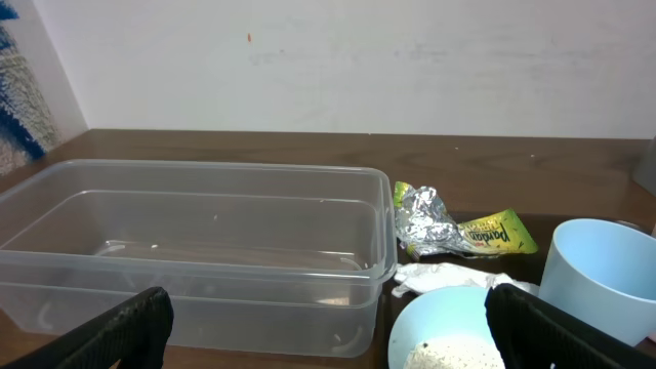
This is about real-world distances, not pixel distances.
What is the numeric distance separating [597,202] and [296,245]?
0.381 m

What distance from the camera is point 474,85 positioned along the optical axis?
55.3 centimetres

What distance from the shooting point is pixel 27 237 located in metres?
0.284

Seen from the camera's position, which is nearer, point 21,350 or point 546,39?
point 21,350

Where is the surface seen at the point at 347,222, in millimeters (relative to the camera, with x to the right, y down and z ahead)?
(17, 36, 322)

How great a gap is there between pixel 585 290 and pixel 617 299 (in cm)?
1.5

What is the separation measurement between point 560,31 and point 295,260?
52.0 cm

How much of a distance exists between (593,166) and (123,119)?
0.831m

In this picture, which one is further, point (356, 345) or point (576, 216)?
point (576, 216)

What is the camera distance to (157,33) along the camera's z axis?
1.863 feet

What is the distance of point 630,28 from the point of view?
0.489 m

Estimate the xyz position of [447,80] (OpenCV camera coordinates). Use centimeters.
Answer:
(19.5, -17.5, 55.4)

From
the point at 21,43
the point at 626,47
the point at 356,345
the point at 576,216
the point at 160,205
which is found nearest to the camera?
the point at 356,345

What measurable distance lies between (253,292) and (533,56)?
0.555 meters

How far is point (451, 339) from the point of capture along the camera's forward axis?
244 millimetres

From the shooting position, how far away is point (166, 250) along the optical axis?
0.354 metres

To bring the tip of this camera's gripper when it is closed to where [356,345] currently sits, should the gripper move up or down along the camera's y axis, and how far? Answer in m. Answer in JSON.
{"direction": "down", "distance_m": 0.082}

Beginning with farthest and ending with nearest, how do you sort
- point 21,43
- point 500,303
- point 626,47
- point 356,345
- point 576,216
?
point 21,43
point 626,47
point 576,216
point 356,345
point 500,303

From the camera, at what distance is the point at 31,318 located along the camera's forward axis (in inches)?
10.10

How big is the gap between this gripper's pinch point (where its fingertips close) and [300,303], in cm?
12.4

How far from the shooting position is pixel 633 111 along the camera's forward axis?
54.7 centimetres

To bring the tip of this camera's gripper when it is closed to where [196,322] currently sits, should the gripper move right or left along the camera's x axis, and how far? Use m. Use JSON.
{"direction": "left", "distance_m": 0.095}

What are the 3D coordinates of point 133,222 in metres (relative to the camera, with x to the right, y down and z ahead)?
(-0.215, 0.041, 0.361)

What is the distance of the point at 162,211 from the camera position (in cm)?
34.8

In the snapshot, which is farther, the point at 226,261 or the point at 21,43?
the point at 21,43

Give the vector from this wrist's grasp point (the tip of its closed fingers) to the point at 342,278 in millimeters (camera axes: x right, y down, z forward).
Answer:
(8, 20, 99)

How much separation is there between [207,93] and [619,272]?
0.620 metres
